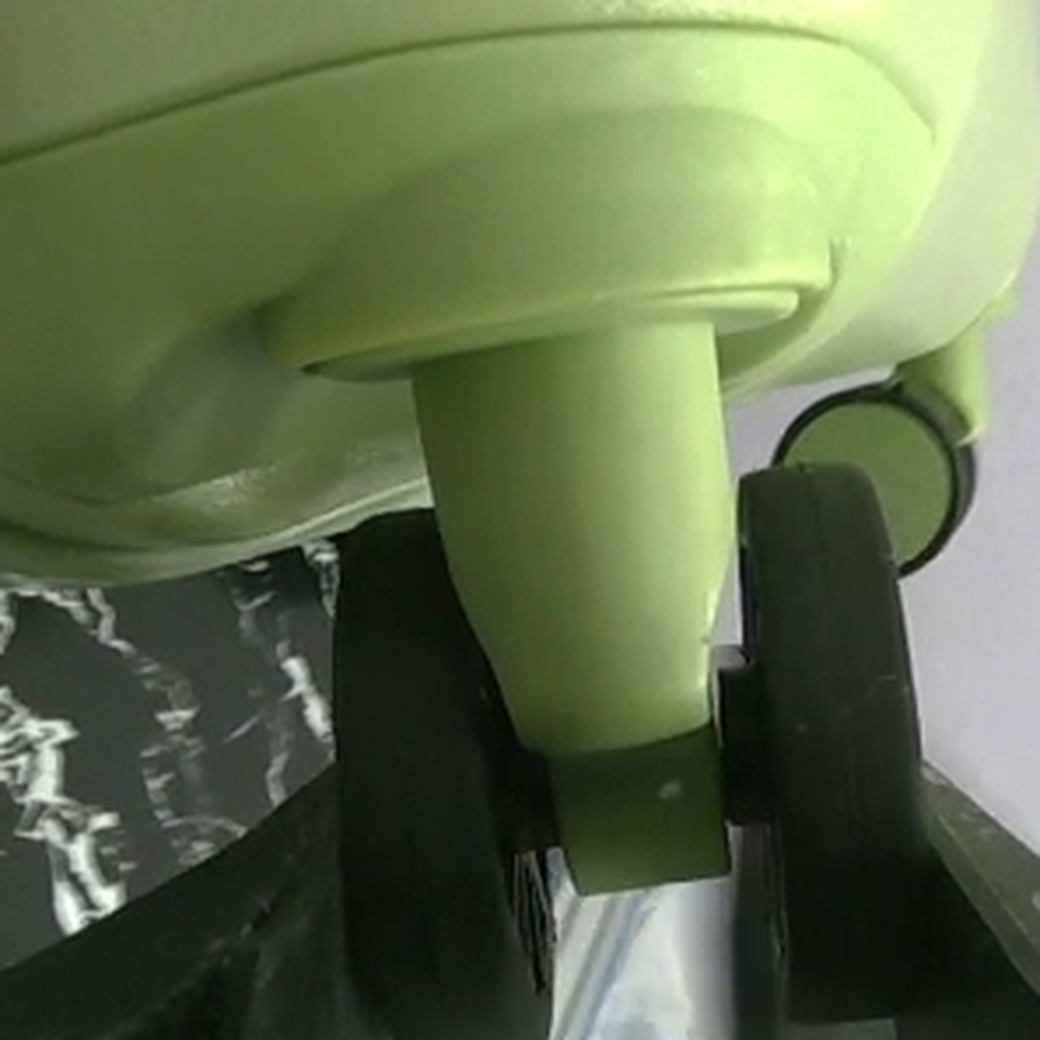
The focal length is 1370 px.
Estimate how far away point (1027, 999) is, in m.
0.082
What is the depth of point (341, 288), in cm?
9.8
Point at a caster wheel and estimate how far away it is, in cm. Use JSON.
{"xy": [824, 730], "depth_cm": 11.4}
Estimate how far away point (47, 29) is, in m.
0.088
